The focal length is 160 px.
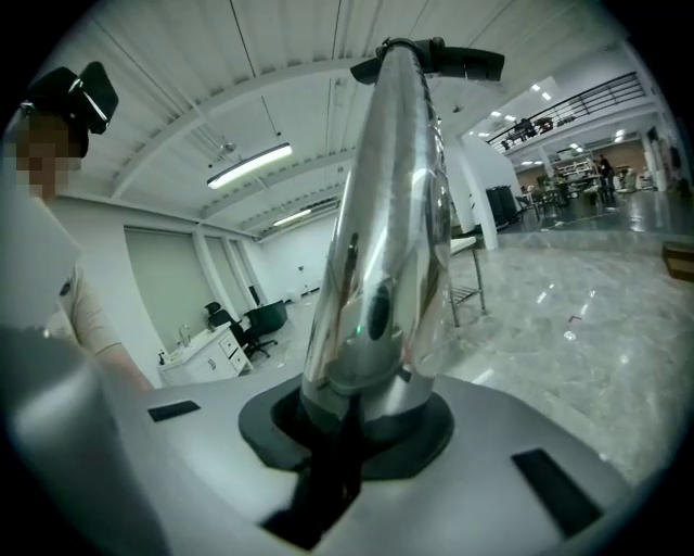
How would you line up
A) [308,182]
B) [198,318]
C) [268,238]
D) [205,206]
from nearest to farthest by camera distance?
[198,318]
[205,206]
[308,182]
[268,238]

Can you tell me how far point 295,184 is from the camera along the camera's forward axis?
333.3 centimetres

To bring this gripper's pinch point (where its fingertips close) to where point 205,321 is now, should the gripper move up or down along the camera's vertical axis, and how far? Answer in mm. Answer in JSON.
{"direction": "down", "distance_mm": 703}

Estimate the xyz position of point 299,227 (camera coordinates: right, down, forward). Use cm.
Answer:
(-137.7, -142.7, 447.8)

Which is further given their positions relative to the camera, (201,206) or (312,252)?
(312,252)

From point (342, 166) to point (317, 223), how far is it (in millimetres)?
1718

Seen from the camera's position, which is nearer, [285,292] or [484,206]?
[484,206]

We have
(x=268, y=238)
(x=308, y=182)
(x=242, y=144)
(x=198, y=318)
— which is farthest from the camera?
(x=268, y=238)

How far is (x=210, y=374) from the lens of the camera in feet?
4.256

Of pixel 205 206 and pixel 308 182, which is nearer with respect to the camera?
pixel 205 206

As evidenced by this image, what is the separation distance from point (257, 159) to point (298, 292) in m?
3.639

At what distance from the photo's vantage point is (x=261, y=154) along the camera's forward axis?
156.6cm

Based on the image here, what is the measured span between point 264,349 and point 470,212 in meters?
5.675

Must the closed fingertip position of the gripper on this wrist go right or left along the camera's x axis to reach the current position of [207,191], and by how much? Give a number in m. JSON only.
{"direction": "left", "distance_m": 2.408}

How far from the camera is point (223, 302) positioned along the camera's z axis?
9.048ft

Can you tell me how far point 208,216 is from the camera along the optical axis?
2591 mm

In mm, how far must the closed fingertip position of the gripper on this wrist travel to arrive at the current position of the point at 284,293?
4934

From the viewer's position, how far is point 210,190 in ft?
7.025

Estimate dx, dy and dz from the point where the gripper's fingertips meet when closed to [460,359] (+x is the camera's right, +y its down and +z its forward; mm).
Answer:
(899, 603, 971)

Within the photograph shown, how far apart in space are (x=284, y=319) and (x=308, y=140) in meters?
3.587

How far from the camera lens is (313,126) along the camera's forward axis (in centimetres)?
176.7

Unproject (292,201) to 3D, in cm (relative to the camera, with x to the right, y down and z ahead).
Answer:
(-155.4, -211.6, 420.6)

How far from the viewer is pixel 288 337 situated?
2.756 m

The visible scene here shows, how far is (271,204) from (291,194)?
59.1cm

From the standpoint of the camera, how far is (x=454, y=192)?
3566mm

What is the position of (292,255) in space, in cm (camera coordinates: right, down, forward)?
(-160.0, -62.4, 454.7)

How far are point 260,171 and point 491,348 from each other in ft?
12.407
